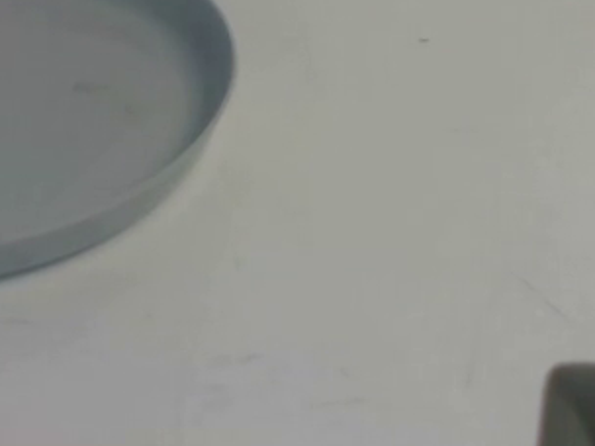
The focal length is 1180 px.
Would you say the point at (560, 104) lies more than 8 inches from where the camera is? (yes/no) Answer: Yes
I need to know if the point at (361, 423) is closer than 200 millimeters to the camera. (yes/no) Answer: No
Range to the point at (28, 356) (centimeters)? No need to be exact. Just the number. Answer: 31
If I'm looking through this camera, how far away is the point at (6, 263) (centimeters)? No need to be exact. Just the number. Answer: 33
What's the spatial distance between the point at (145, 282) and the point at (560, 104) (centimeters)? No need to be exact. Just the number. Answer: 16
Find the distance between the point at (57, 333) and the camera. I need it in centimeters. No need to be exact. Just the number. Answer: 32
